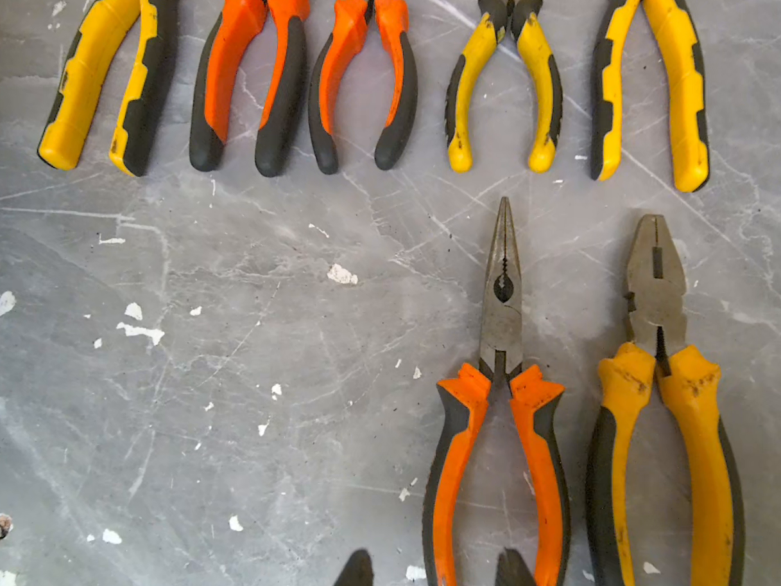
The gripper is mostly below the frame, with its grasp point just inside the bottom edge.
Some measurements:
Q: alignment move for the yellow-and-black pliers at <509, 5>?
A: 4.2 centimeters to the right, then 12.8 centimeters up
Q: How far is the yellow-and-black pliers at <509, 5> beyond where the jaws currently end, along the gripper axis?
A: Approx. 21.5 centimeters
